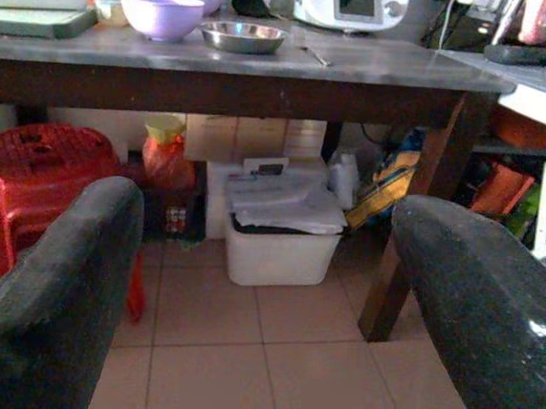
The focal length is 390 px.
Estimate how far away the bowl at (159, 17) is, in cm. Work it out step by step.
Actual size ≈ 12.2 cm
Endpoints: (125, 15), (200, 21)
Size in pixels = √((200 − 125)² + (21 − 15)²) = 75 px
Depth = focal length × actual size / size in pixels = 390 × 12.2 / 75 = 63.4 cm
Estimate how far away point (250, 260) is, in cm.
110.2
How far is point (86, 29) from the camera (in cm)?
68.0
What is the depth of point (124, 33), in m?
0.682
